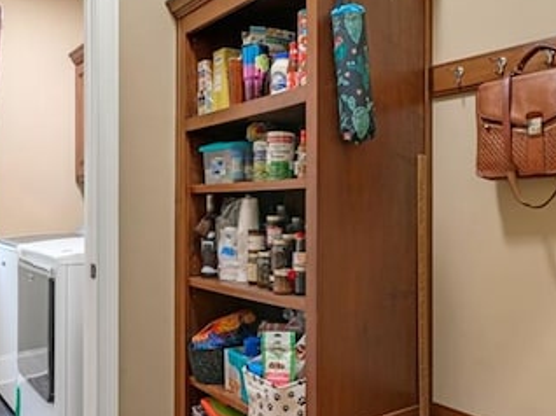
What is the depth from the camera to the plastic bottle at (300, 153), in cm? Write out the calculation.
Edges: (301, 129), (300, 178)
Actual size across the view ≈ 16.6 cm
Apparent size = √((301 − 300)² + (178 − 129)²) = 49 px
Focal length ≈ 550 px
Depth = focal length × actual size / apparent size = 550 × 16.6 / 49 = 186.3 cm
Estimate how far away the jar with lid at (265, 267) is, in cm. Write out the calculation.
Edges: (265, 250), (264, 287)
Actual size across the view ≈ 13.2 cm
Apparent size = √((265 − 264)² + (287 − 250)²) = 37 px
Depth = focal length × actual size / apparent size = 550 × 13.2 / 37 = 196.2 cm
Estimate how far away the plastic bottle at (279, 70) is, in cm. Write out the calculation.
Edges: (279, 52), (278, 93)
Actual size across the view ≈ 13.8 cm
Apparent size = √((279 − 278)² + (93 − 52)²) = 41 px
Depth = focal length × actual size / apparent size = 550 × 13.8 / 41 = 185.1 cm
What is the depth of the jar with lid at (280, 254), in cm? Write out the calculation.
Edges: (282, 236), (280, 270)
Actual size across the view ≈ 11.6 cm
Apparent size = √((282 − 280)² + (270 − 236)²) = 34 px
Depth = focal length × actual size / apparent size = 550 × 11.6 / 34 = 187.6 cm
